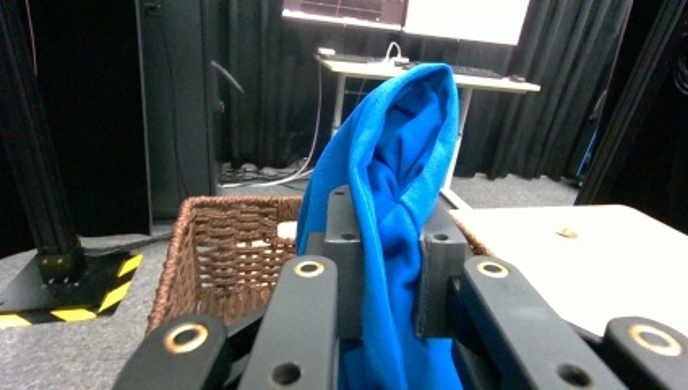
1. In this photo, does the blue cloth at (396, 177) lie less than 0.15 m from the point the shot was taken from? Write 1 for yes and 0 for no.
1
2. In this photo, does the surface at (521, 233) lie less than 0.4 m from the point the shot was taken from? Write 1 for yes and 0 for no.
0
3. In this photo, does the basket at (219, 251) lie less than 0.6 m from the point the shot was taken from? Write 1 for yes and 0 for no.
1
4. In this photo, does the surface at (469, 62) lie less than 0.84 m from the point the shot was taken from? Write 1 for yes and 0 for no.
0
5. In this photo, does the surface at (62, 252) lie less than 3 m from the point the shot was taken from? Write 1 for yes and 0 for no.
1
6. In this photo, does the surface at (489, 330) lie less than 0.044 m from the point the shot was taken from? Write 1 for yes and 0 for no.
0
7. Depth to the surface at (575, 147), please. I need it in meters.
approximately 2.566 m
8. The surface at (662, 85) — depth in meters?
approximately 1.337 m
